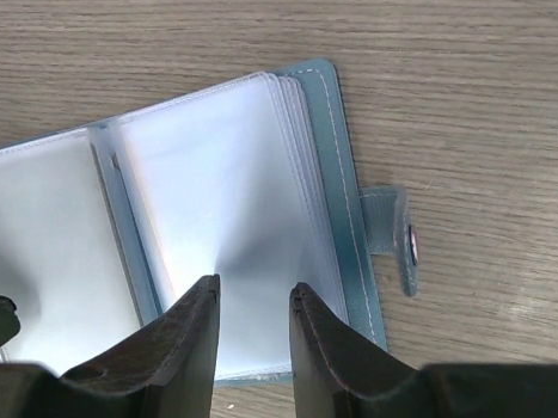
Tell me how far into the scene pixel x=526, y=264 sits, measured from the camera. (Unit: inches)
5.5 inches
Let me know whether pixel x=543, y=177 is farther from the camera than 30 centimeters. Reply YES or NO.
NO
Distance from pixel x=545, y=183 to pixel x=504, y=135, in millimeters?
18 millimeters
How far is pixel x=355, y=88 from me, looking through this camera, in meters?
0.146 meters
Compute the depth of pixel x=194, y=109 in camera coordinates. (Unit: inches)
5.8 inches
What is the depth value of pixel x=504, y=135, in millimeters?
137 millimeters
